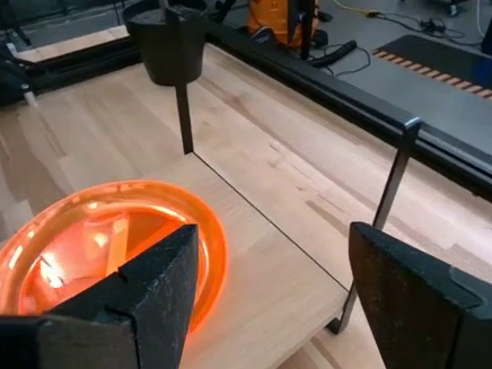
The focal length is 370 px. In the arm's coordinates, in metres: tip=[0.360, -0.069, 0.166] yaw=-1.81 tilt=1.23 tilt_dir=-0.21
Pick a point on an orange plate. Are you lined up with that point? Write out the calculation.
Orange plate: at (99, 253)
Going straight down, the gripper lands: below the picture
Offset right in the picture ≈ -0.123 m
Offset up in the picture ≈ 0.097 m
Picture right, in the arm's axes = (cos(yaw), sin(yaw)) = (cos(-1.81), sin(-1.81)) = (-0.237, -0.972)
Picture up, in the arm's axes = (-sin(yaw), cos(yaw)) = (0.972, -0.237)
Move = offset right × picture right + offset up × picture up = -0.123 × (-0.237, -0.972) + 0.097 × (0.972, -0.237) = (0.123, 0.097) m
New position = tip + move = (0.360, -0.069) + (0.123, 0.097) = (0.483, 0.028) m
Length of the move = √(0.123² + 0.097²) = 0.157 m
Lined up (within 0.02 m)? 0.157 ≥ 0.02, so no
